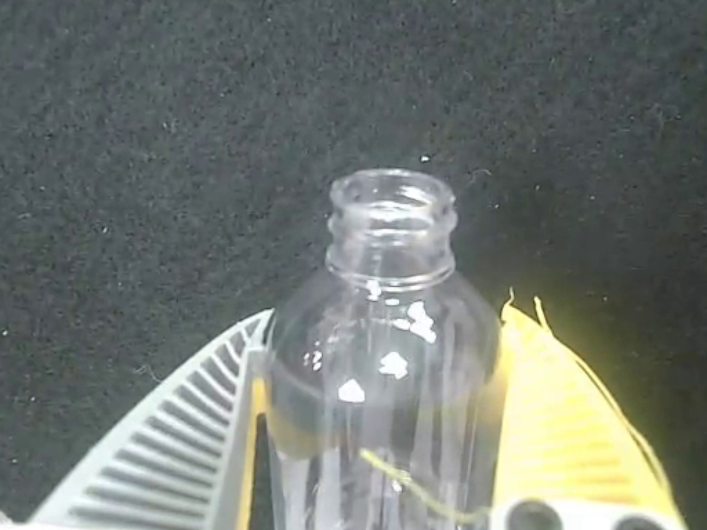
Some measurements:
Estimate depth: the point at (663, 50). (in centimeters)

14.5 cm

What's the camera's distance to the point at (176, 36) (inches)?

6.4 in

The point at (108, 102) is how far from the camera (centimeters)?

17.0 cm

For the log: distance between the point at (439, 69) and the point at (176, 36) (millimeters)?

69 mm

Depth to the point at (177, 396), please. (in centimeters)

10.2 cm

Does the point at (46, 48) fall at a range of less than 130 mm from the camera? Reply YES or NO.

NO

